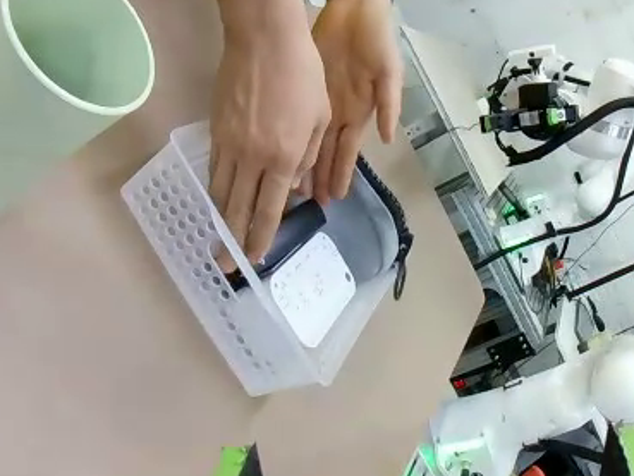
Give me the range from the camera to the spot at pixel (497,239). Give it in inches. Answer in JSON. -> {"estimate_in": 77.3}
Say the depth of the spot at pixel (71,310). Give it in inches. Answer in JSON. -> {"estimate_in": 15.2}
Between the spot at pixel (86,473) and the spot at pixel (413,107), which is at greater depth? Answer in JSON. -> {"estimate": "spot at pixel (413,107)"}
